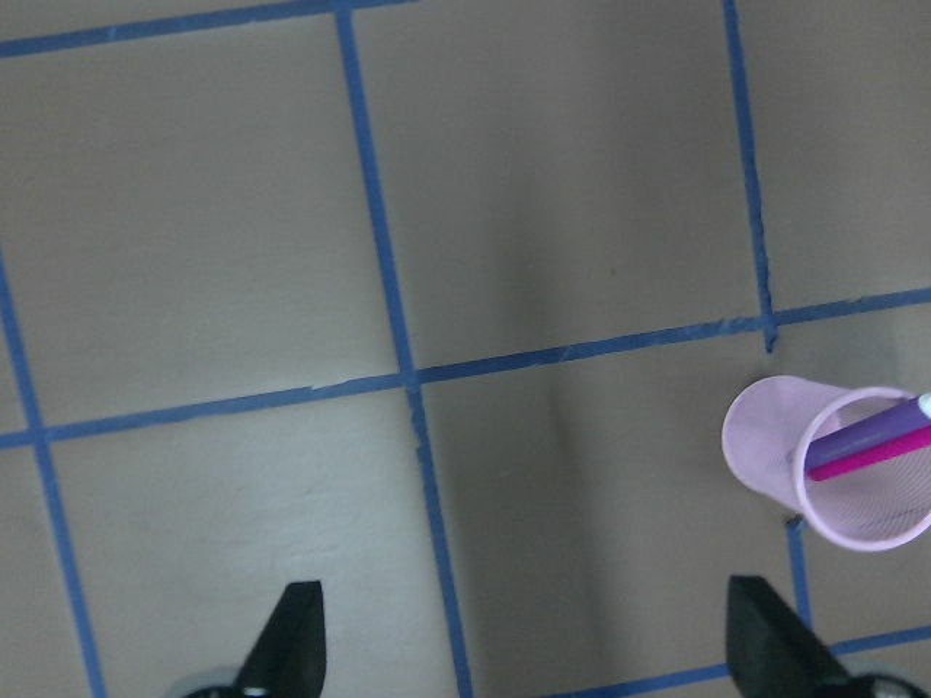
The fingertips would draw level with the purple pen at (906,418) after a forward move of 8 in.
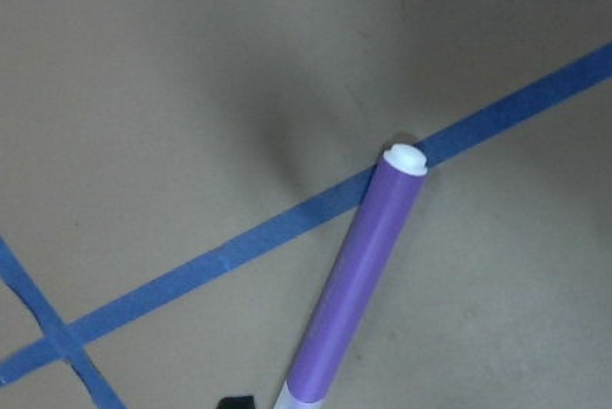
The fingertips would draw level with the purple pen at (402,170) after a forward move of 2 in.
